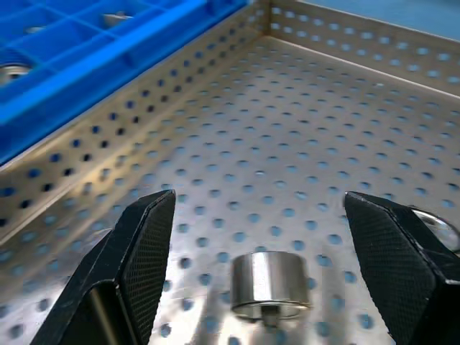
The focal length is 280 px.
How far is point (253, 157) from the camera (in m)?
0.203
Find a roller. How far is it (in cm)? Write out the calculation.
Pixel: (269, 284)
Opposite edges: (230, 291), (307, 287)
Apparent size = sqrt((307 - 230)^2 + (291 - 287)^2) = 77 px
Actual size: about 3.6 cm
Distance from the camera = focal length * actual size / apparent size = 280 * 3.6 / 77 = 13.1 cm
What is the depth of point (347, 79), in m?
0.251
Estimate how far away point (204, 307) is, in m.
0.145
